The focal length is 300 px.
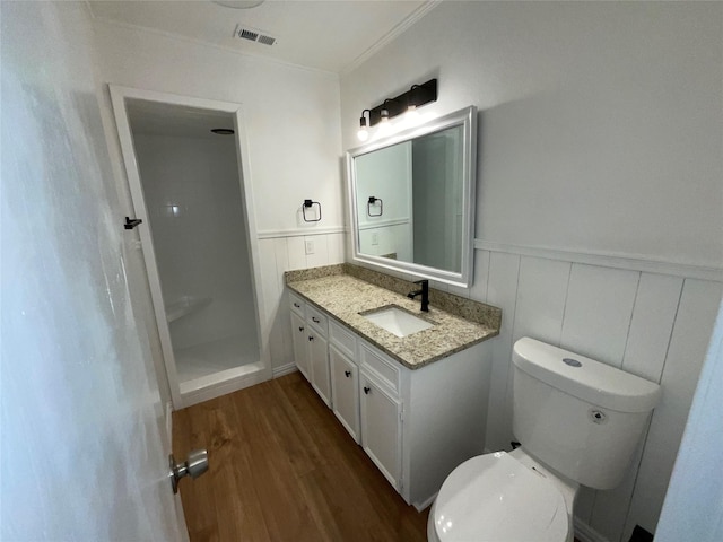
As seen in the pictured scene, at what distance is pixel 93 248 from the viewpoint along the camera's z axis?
1.31 feet

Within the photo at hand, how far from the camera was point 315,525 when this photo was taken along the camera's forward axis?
1328 millimetres

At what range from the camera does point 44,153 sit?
279mm

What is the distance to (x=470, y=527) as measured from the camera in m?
0.89

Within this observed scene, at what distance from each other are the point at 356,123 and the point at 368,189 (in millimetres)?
491

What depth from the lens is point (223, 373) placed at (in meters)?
2.33

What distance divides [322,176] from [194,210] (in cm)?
156

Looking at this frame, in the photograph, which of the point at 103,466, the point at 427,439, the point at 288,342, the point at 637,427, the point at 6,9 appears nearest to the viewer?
the point at 6,9

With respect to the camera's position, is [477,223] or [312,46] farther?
[312,46]

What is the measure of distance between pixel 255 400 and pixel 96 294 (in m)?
2.07

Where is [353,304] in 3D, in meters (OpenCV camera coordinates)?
(-0.05, 0.20, 1.80)

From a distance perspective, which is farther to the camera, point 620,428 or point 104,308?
point 620,428

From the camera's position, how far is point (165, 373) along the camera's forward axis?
2.01 m

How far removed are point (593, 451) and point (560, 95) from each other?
1249 millimetres

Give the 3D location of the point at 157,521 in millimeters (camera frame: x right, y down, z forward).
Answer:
(-332, 407, 482)

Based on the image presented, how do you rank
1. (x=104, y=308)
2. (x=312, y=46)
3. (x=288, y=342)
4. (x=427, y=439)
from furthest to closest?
(x=288, y=342)
(x=312, y=46)
(x=427, y=439)
(x=104, y=308)

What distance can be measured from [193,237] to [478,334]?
2.91 metres

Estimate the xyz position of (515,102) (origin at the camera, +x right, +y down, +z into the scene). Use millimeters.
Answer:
(631, -691, 1211)

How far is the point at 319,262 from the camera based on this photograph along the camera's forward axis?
2457 millimetres

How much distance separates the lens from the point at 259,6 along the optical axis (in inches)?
58.3

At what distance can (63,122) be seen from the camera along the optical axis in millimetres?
351

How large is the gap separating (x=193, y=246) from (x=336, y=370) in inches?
87.6

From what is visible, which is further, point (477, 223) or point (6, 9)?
point (477, 223)
